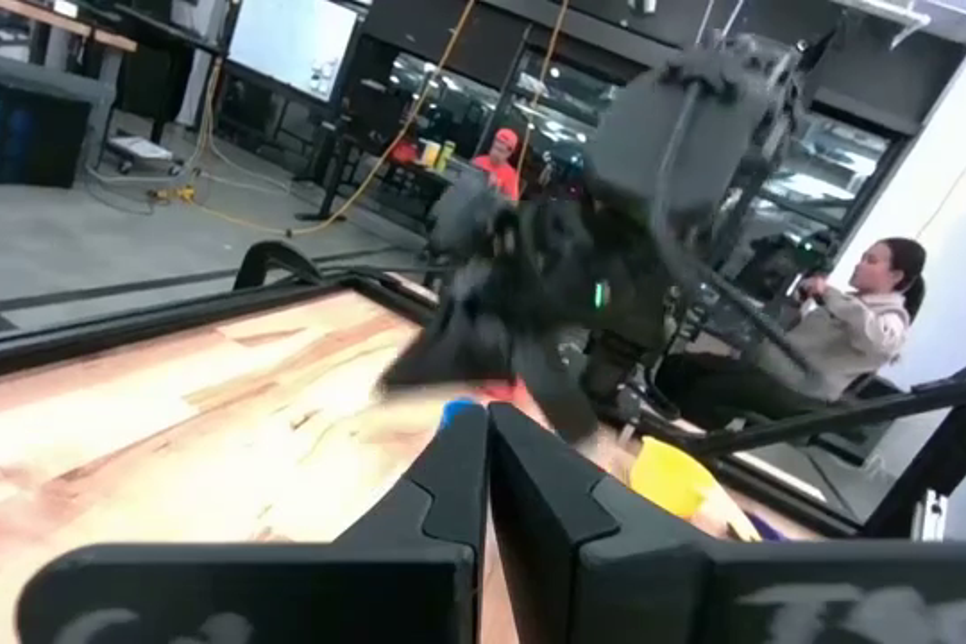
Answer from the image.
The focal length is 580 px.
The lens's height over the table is 25.2 centimetres.
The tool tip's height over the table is 20.3 centimetres.
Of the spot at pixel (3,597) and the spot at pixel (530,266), the spot at pixel (3,597) is lower.
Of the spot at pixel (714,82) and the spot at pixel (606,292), the spot at pixel (606,292) is lower.
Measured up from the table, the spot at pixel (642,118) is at 28.1 centimetres.
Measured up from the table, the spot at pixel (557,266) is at 20.5 centimetres.
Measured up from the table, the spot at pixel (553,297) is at 19.0 centimetres.
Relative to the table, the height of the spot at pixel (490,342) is 15.4 centimetres.
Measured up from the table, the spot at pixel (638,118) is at 28.1 centimetres.
